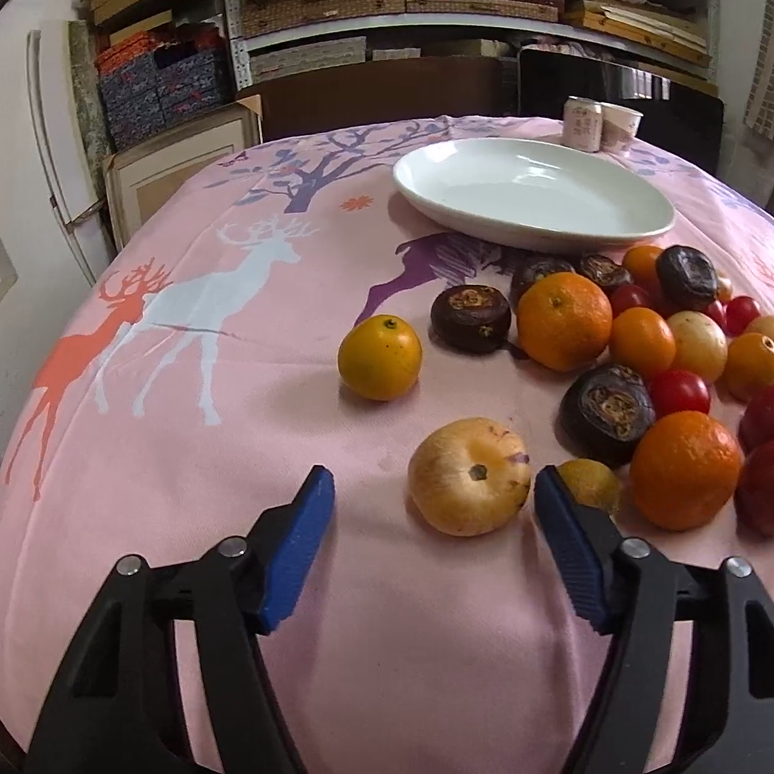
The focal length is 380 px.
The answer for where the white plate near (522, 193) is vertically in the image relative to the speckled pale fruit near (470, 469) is up.
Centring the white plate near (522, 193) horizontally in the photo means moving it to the left.
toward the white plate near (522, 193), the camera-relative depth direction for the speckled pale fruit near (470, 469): farther
